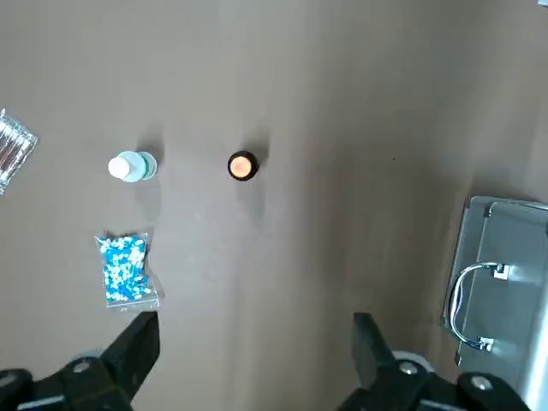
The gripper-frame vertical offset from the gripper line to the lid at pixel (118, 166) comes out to 3 inches up.
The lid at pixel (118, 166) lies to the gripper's left.
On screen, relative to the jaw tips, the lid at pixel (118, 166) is higher.
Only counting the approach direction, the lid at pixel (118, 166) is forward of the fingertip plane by 12 inches.
